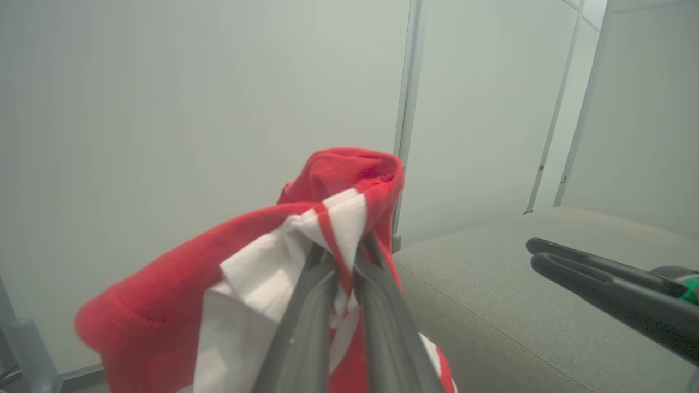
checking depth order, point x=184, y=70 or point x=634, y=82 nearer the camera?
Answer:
point x=184, y=70
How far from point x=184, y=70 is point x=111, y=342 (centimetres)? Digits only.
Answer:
60.5
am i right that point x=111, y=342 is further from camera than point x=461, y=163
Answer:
no
